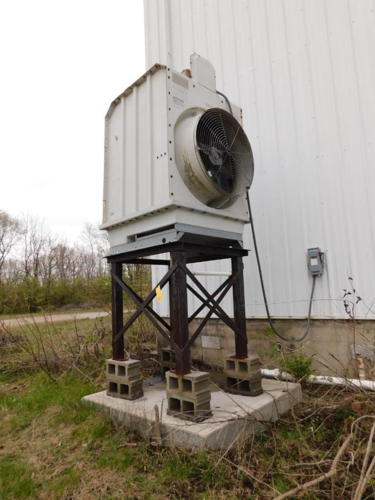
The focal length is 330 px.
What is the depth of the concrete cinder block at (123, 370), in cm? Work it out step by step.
Edges: (106, 369), (140, 370)
Actual size: about 34.0 cm
Size in the image = sqrt((140 - 106)^2 + (370 - 369)^2) = 34 px
Distance from the camera = focal length * actual size / size in the image = 330 * 34.0 / 34 = 330.0 cm
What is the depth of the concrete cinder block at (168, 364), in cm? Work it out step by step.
Edges: (164, 347), (164, 377)
Actual size: about 36.8 cm
Size in the image = 377 - 347 = 30 px
Distance from the camera = focal length * actual size / size in the image = 330 * 36.8 / 30 = 404.8 cm
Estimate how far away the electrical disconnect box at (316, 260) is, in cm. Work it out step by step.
Edges: (315, 247), (315, 276)
Actual size: about 34.9 cm
Size in the image = 276 - 247 = 29 px
Distance from the camera = focal length * actual size / size in the image = 330 * 34.9 / 29 = 397.1 cm
